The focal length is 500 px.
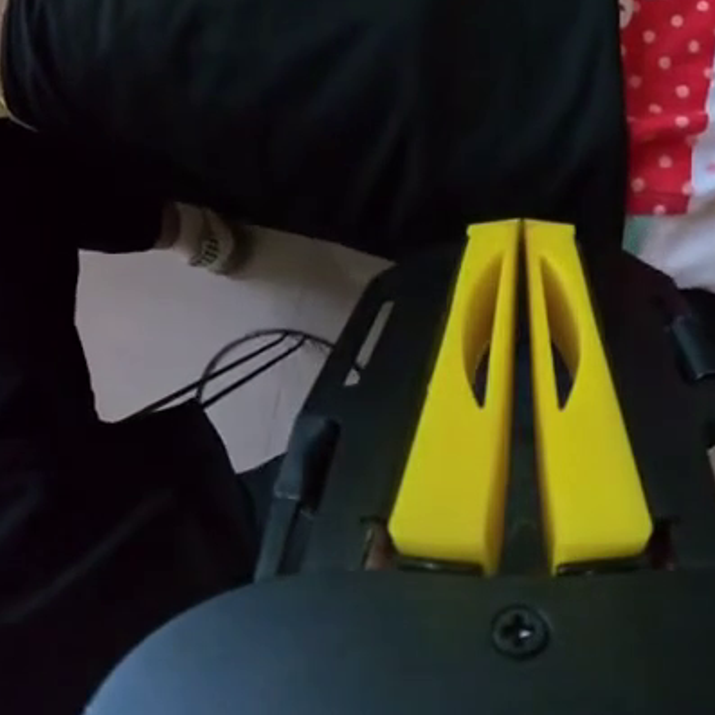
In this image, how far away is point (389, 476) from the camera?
0.073 metres

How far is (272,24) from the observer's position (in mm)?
218

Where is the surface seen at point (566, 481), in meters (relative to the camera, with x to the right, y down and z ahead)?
(0.028, 0.018, 0.065)

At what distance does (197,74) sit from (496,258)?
22.4 cm

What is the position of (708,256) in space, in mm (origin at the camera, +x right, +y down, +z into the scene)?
(174, -45, 206)

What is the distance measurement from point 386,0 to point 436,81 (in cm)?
4.8

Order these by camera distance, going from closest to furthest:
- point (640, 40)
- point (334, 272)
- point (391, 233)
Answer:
1. point (640, 40)
2. point (391, 233)
3. point (334, 272)

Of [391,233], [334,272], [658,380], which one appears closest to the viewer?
[658,380]

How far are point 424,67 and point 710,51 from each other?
0.489 ft

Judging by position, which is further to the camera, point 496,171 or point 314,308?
point 314,308

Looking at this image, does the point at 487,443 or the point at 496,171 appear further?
the point at 496,171

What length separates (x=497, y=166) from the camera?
0.215m

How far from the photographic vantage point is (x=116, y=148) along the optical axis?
0.303 m

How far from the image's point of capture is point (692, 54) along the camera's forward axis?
0.580ft

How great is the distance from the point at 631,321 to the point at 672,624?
0.053 meters

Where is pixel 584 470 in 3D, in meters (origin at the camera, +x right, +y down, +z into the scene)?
(0.030, 0.017, 0.066)

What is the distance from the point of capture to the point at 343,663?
0.052m

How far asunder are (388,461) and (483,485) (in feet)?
0.047

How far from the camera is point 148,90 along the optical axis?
25.8 cm

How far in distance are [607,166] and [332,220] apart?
0.153 metres

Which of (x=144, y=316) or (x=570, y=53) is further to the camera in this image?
(x=144, y=316)

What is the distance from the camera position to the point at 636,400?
0.070m

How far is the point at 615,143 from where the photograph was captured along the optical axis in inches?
7.58
